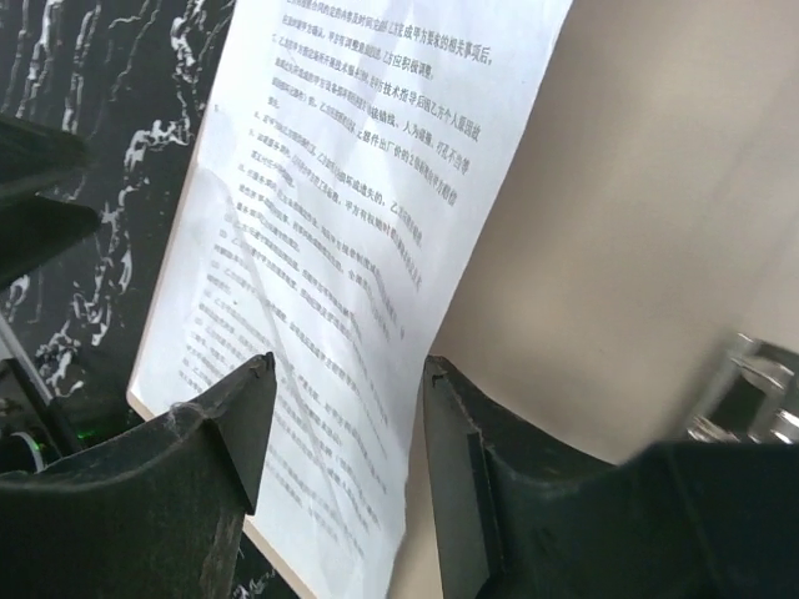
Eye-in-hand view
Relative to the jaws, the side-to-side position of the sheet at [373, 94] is 1.0 cm right.
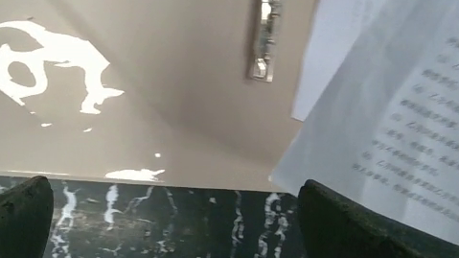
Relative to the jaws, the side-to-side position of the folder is 5.6 cm left.
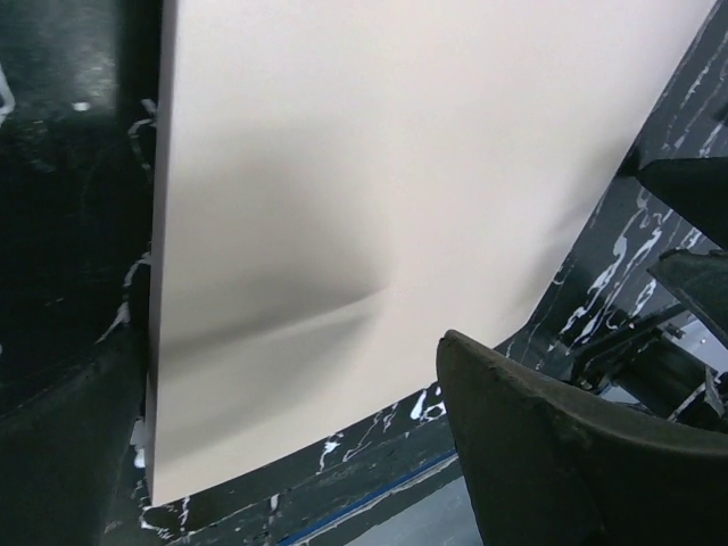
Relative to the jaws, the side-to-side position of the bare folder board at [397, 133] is 3.3 cm right.
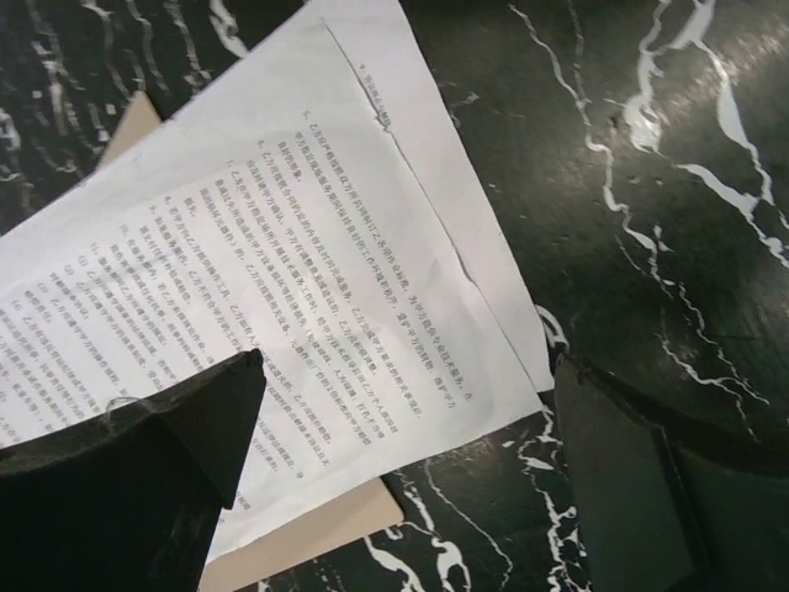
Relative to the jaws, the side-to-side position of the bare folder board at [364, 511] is 3.2 cm left.
